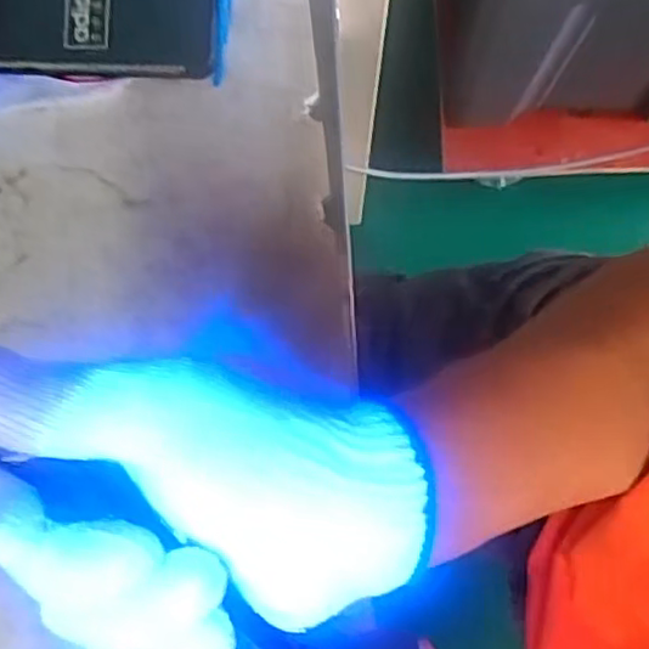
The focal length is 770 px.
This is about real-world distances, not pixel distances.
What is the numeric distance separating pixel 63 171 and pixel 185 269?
0.268 ft

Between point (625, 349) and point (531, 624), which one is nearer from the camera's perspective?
point (625, 349)

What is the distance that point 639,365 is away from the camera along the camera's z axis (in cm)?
30.2

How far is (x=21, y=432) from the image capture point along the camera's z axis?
0.696 ft

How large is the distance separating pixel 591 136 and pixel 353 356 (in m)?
0.824

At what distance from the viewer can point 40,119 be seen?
0.394 m

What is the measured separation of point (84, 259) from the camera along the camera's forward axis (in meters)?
0.386

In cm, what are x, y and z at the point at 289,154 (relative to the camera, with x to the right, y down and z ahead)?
(-1.8, -8.8, 40.1)

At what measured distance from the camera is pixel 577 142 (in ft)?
3.535

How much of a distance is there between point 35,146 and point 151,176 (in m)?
0.061

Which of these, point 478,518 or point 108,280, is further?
point 108,280

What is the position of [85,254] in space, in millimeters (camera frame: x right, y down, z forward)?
(-120, -35, 387)

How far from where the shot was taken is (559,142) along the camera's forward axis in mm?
1079

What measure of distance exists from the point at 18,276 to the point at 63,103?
0.092m

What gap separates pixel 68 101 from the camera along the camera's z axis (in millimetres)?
396

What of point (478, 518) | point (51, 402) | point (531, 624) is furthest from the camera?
point (531, 624)

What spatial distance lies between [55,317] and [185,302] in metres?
0.065

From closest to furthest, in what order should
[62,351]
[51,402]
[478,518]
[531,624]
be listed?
[51,402] → [478,518] → [62,351] → [531,624]

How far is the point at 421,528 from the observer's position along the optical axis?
0.255 m

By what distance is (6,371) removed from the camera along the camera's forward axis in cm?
21.0

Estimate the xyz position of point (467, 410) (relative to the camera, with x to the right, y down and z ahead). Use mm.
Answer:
(52, 31, 280)

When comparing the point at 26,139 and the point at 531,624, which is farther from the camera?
the point at 531,624

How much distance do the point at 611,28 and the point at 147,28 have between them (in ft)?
2.111
